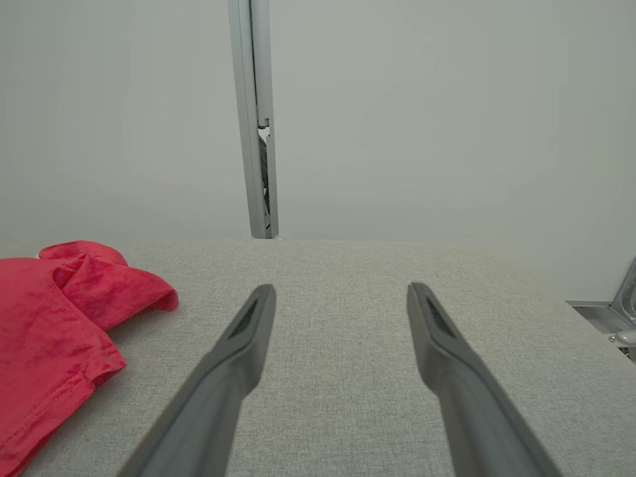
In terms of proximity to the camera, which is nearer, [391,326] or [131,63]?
[391,326]

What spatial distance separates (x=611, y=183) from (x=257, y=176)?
83.7cm

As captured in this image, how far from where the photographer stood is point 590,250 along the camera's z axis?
810 mm

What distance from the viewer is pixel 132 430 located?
0.202 metres

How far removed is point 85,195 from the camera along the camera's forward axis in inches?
30.19

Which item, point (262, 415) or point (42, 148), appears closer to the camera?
point (262, 415)

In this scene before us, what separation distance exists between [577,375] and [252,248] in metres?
0.386

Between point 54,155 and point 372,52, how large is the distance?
2.300ft

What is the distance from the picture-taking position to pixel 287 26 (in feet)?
2.125

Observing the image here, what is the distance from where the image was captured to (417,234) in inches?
32.03

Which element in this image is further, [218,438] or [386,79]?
[386,79]

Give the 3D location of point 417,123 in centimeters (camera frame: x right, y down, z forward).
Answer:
(21.4, -24.5, 70.7)

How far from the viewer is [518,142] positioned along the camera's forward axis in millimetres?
711

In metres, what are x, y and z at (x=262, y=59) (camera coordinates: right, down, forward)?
(-0.107, -0.348, 0.671)

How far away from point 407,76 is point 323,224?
0.364 meters

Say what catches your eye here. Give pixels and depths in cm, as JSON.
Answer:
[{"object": "garment", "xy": [5, 345], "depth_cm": 21.2}]

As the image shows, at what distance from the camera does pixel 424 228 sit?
80.5 cm

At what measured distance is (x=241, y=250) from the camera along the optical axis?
45.0 cm
